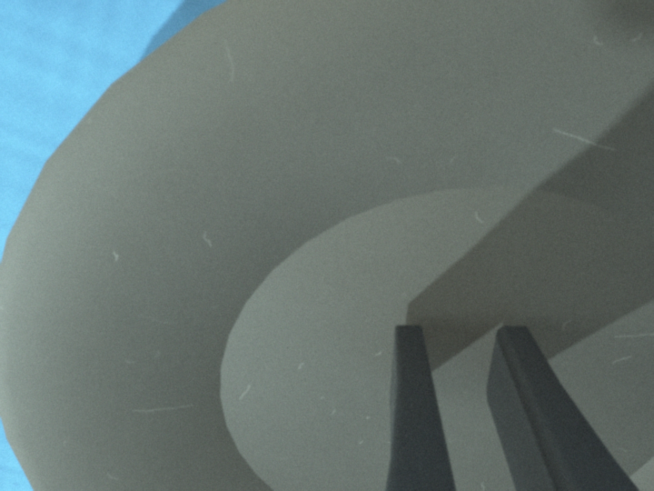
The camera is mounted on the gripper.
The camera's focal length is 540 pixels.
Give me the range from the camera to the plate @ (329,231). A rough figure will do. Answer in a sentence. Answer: The depth is 9 centimeters.
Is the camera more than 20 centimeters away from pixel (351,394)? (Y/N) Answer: N
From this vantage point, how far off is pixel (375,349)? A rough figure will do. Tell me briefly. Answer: Looks like 10 centimeters.
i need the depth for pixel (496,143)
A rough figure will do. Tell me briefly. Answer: 7 centimeters or so.
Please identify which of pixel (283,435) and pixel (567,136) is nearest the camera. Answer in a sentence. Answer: It looks like pixel (567,136) is nearer.
